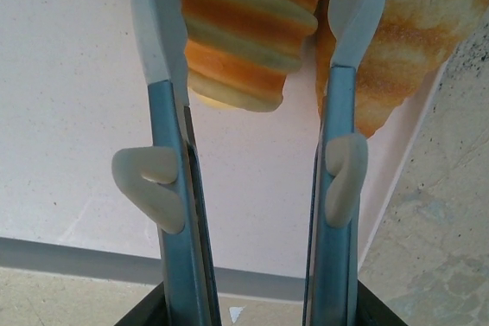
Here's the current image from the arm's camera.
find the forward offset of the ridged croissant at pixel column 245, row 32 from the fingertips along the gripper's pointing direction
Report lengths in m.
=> 0.065
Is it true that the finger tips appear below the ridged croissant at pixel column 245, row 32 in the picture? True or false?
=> true
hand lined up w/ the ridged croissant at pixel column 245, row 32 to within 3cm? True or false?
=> false
